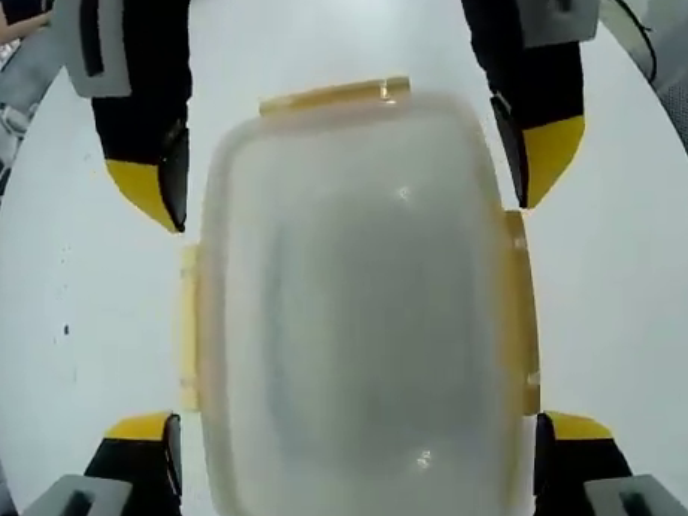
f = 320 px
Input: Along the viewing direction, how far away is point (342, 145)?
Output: Maybe 7.6 inches.
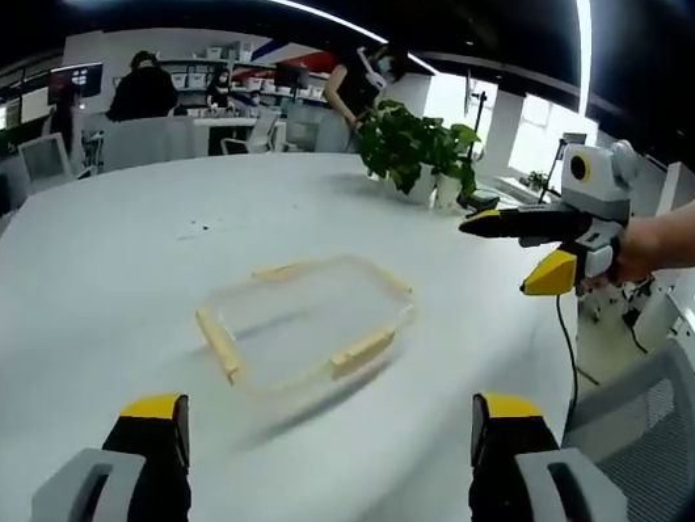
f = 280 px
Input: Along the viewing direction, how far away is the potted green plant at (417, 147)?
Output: Maybe 26.1 inches.
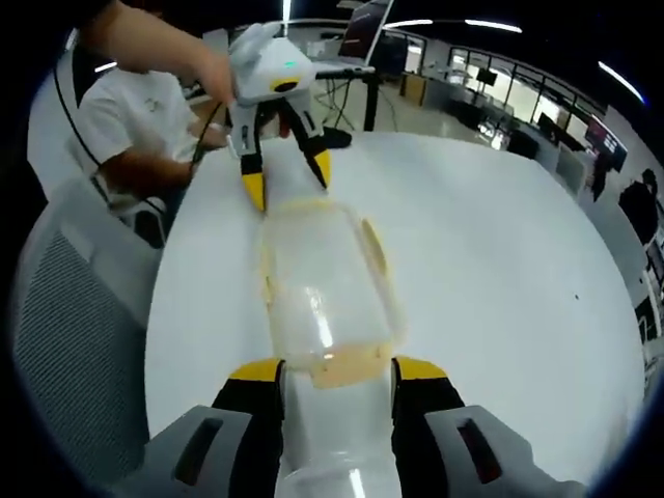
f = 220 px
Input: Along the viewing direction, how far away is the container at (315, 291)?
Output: Maybe 7.8 inches.
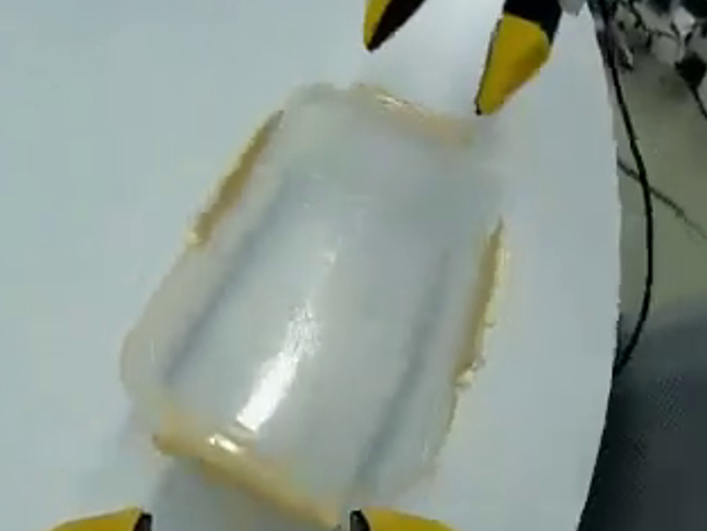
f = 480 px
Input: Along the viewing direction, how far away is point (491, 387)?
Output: Maybe 9.8 inches.
